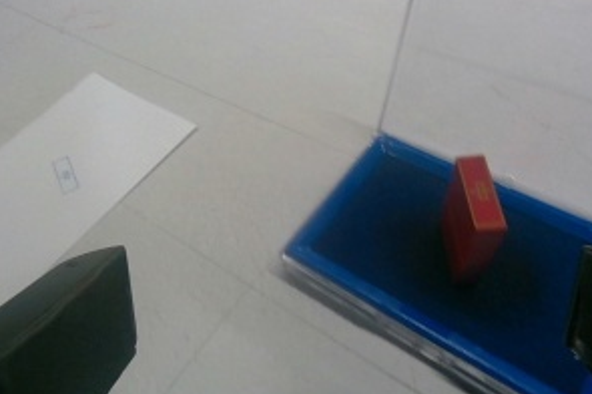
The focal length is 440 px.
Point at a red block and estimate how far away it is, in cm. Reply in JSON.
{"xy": [472, 216], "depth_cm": 14.9}
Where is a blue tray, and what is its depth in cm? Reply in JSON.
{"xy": [366, 230], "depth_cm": 19.7}
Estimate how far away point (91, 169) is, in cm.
26.0
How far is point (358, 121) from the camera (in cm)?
25.4
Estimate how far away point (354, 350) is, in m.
0.185
